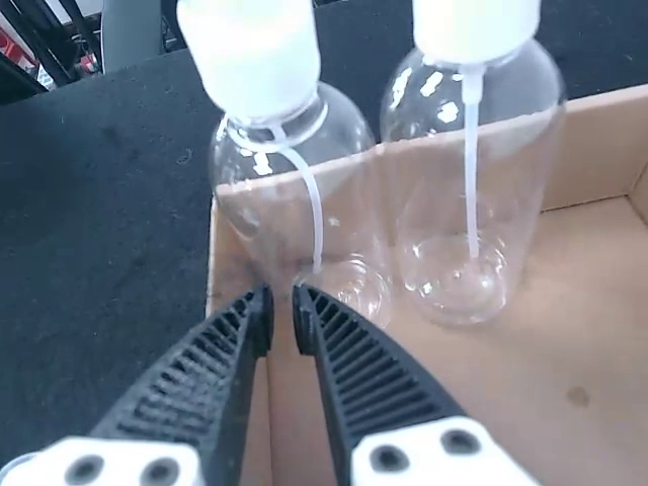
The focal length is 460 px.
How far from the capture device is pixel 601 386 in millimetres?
141

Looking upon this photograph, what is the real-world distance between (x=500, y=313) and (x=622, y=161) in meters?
0.067

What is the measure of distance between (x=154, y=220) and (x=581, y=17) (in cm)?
23.7

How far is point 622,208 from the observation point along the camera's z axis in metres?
0.171

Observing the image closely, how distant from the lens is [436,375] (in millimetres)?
153

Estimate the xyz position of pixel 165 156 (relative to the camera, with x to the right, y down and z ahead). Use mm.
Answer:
(-80, -43, 241)

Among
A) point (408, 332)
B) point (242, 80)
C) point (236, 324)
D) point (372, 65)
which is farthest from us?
point (372, 65)

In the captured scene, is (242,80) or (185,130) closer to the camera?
(242,80)

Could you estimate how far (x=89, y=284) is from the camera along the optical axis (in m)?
0.206

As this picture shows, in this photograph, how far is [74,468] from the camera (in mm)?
72

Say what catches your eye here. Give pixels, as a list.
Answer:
- capped bottles (295, 182)

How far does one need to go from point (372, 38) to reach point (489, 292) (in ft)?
0.546

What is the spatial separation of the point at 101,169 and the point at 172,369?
183 mm

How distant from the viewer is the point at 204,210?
0.701 ft

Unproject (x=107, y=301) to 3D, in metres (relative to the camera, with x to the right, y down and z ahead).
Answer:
(-0.090, 0.027, 0.198)

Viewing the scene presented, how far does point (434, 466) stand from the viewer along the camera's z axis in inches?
2.86

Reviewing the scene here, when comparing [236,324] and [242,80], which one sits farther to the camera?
[236,324]

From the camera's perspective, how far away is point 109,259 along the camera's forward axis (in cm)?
21.0
